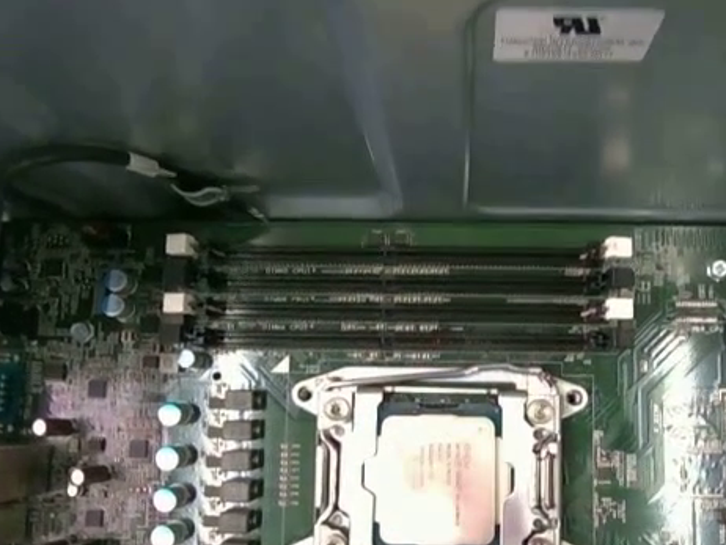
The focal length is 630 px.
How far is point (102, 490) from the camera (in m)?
0.215
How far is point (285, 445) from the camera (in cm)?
21.7
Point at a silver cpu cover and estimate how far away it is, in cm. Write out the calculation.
Location: (437, 460)
Edge pixels: (317, 480), (559, 478)
Apparent size = √((559 − 317)² + (480 − 478)²) = 242 px
Actual size ≈ 8.2 cm
Distance from the camera = focal length × actual size / apparent size = 630 × 8.2 / 242 = 21.3 cm
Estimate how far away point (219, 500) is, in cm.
21.4
